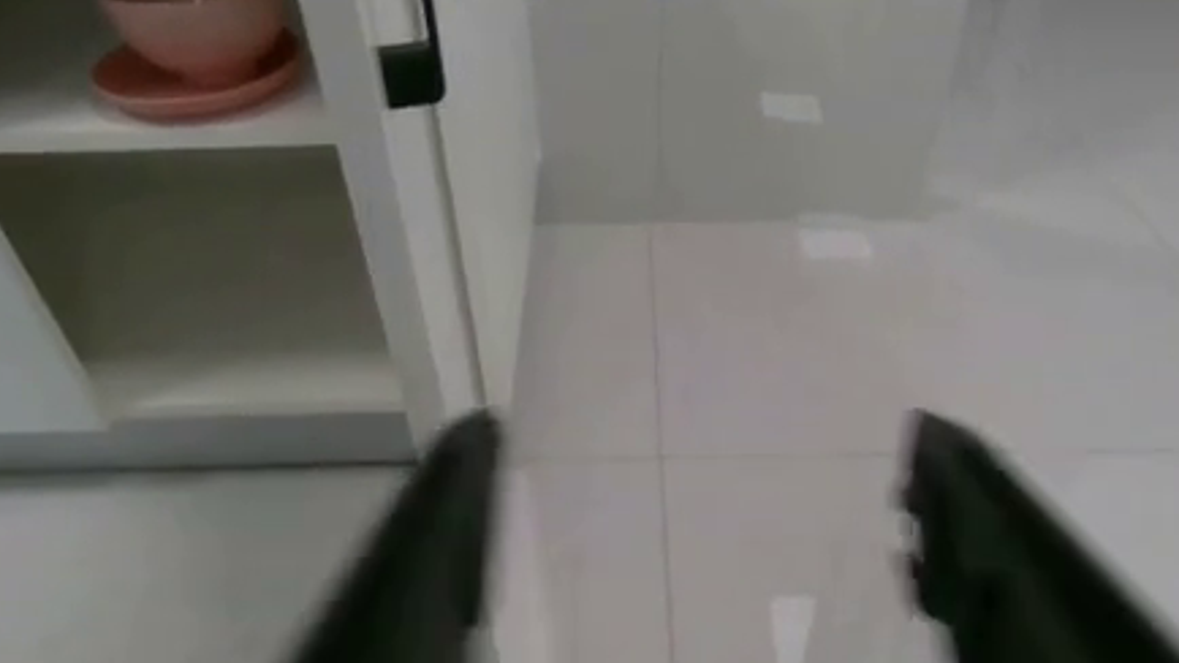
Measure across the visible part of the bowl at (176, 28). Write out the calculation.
Real size ~ 12.8 cm
Endpoints: (115, 28), (281, 28)
Size in pixels = 281 - 115 = 166 px
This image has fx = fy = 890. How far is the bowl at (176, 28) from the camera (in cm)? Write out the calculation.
Distance = focal length * real size / size in pixels = 890 * 12.8 / 166 = 68.6 cm
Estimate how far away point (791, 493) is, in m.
0.945
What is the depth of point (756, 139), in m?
1.281
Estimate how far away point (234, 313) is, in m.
0.971
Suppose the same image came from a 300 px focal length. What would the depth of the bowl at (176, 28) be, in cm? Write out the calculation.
Distance = focal length * real size / size in pixels = 300 * 12.8 / 166 = 23.1 cm
